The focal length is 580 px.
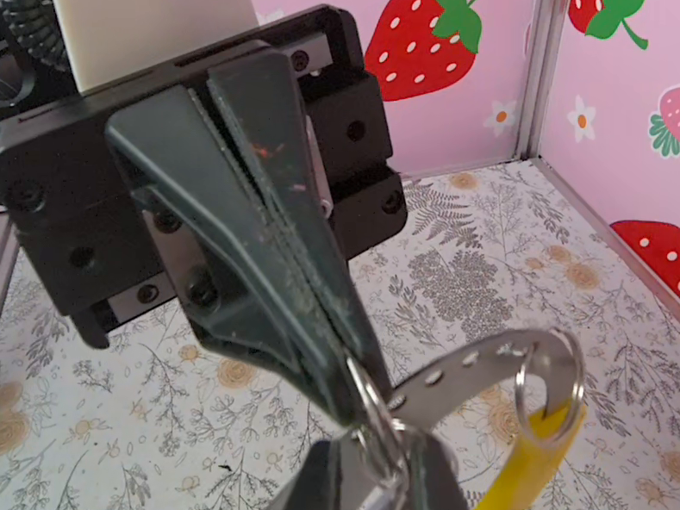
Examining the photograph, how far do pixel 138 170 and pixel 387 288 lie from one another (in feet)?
1.83

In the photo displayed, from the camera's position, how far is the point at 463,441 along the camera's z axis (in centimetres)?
54.7

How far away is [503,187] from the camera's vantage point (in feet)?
2.69

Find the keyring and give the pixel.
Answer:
(451, 367)

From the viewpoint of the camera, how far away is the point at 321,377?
0.10m

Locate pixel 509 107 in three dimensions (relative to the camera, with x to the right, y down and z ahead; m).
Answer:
(0.272, -0.222, 0.884)

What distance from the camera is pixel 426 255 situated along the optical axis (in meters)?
0.72

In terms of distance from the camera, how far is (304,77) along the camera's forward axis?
0.570ft

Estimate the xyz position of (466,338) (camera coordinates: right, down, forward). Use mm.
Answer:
(136, 77, 628)

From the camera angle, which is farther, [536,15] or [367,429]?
[536,15]

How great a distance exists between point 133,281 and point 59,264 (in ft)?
0.07

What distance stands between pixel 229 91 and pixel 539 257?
2.116 ft

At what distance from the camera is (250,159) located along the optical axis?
0.12 metres

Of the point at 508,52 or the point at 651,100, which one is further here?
the point at 508,52

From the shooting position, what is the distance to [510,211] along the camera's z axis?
781 millimetres

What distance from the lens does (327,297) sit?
0.339 feet

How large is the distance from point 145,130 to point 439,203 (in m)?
0.69

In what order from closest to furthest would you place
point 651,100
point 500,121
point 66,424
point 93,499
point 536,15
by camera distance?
point 93,499
point 66,424
point 651,100
point 536,15
point 500,121
